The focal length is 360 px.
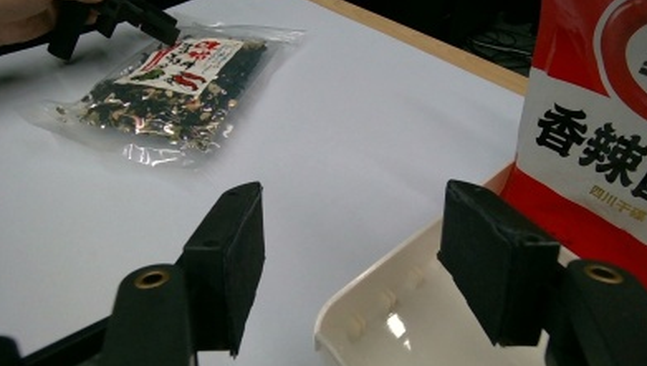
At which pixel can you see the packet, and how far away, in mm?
[603,149], 188 mm

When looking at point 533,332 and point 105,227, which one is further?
point 105,227

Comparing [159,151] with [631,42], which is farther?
[159,151]

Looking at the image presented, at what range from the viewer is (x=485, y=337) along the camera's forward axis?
0.715 feet

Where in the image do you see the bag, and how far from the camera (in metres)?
(172, 83), 0.368 metres

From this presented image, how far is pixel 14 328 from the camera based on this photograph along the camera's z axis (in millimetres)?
230

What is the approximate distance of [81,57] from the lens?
459mm

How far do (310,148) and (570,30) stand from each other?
214 millimetres

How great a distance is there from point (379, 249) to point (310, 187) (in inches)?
3.17

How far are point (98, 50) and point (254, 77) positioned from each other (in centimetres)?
23.6

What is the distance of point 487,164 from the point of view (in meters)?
0.32

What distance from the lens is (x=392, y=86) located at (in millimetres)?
407

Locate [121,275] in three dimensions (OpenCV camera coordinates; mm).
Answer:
(-144, 66, 254)

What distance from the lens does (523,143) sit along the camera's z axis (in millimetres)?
227

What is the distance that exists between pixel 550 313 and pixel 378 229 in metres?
0.21

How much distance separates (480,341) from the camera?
21.6cm

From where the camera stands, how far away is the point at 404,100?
15.36 inches

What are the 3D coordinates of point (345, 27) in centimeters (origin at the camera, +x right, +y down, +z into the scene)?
(3.0, -22.1, 50.9)

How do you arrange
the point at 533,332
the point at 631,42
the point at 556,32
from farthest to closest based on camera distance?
the point at 556,32 > the point at 631,42 > the point at 533,332
